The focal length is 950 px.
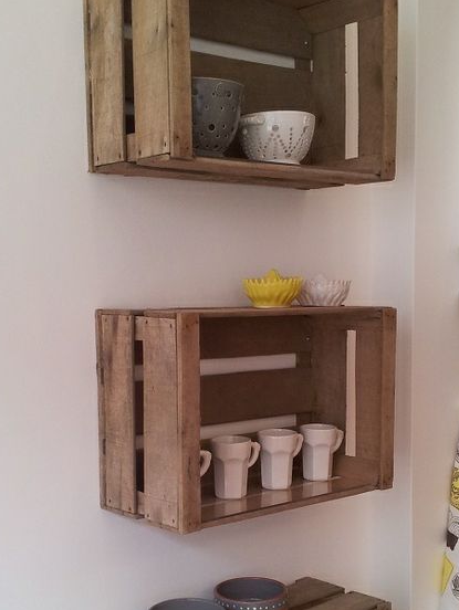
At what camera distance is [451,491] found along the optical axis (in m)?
2.01

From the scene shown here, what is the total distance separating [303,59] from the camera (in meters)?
1.86

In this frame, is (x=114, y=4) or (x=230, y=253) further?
(x=230, y=253)

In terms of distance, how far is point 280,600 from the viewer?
165 cm

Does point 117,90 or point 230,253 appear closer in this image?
point 117,90

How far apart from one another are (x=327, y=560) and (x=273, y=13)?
1.09 metres

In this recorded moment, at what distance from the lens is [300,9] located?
72.0 inches

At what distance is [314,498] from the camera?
1611 millimetres

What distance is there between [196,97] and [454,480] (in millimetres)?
1009

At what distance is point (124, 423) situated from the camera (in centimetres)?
150

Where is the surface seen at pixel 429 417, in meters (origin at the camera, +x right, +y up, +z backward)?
(0.42, -0.23, -1.96)

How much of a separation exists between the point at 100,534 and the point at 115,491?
0.31 ft

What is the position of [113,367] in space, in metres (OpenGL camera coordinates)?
(-0.19, -0.10, -1.52)

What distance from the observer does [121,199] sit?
1592mm

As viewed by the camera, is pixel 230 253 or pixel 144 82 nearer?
pixel 144 82

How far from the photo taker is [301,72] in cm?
185

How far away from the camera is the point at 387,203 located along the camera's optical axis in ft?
6.45

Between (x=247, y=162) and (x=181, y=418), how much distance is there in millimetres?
413

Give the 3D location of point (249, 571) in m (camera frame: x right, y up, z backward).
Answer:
(0.04, -0.52, -1.80)

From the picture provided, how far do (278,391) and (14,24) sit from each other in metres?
0.80

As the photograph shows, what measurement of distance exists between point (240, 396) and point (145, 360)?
0.32 metres
